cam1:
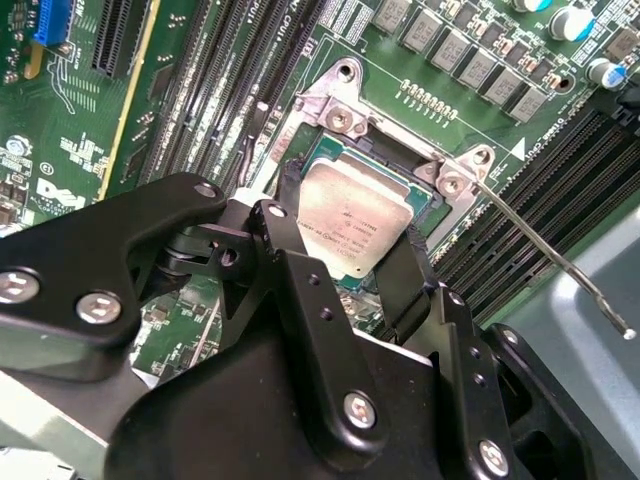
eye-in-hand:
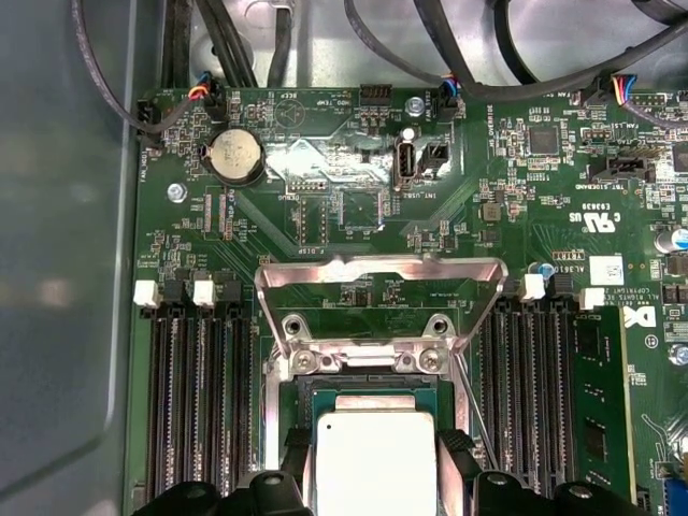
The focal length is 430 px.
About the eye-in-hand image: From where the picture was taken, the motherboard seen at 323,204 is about 16.7 cm away.
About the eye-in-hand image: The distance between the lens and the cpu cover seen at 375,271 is 16.5 cm.
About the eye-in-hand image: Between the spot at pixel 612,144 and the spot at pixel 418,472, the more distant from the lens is the spot at pixel 612,144.
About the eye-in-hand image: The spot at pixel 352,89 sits 17.3 cm from the camera.
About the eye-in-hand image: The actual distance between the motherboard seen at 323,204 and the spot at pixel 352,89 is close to 4.9 cm.
